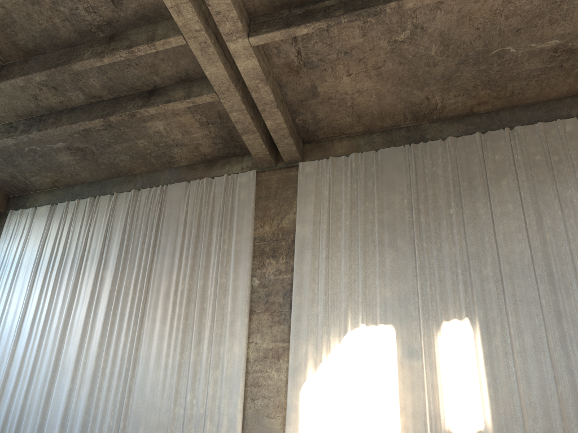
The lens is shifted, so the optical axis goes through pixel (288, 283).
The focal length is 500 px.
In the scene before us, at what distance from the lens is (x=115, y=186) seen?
13.7 m

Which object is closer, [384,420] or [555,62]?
[384,420]

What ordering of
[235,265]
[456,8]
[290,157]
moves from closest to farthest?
[456,8] < [235,265] < [290,157]

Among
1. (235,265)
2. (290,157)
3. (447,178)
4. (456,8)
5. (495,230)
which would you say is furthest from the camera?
(290,157)

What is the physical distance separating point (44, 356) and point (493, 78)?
11.8 metres

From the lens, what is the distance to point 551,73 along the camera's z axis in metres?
10.1

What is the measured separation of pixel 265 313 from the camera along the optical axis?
35.0 feet

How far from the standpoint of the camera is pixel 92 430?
10550mm

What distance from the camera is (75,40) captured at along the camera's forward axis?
9.78 m

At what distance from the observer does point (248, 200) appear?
38.9 feet

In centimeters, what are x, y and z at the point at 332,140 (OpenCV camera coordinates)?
(106, -348, 1207)

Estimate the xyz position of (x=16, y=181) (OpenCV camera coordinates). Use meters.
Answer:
(-7.80, -2.92, 14.21)

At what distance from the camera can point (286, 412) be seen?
9471 mm

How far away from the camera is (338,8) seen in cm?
855

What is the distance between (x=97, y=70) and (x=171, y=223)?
146 inches

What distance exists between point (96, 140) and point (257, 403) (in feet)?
25.4

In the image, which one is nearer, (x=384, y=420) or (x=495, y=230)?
(x=384, y=420)

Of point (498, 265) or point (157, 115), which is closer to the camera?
point (498, 265)

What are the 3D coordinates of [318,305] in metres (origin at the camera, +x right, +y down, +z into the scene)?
(0.61, 0.46, 10.21)

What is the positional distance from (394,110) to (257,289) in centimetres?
505

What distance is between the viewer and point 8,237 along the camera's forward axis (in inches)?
549

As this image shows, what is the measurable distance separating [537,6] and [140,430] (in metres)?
11.0

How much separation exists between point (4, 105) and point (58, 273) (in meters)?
4.14
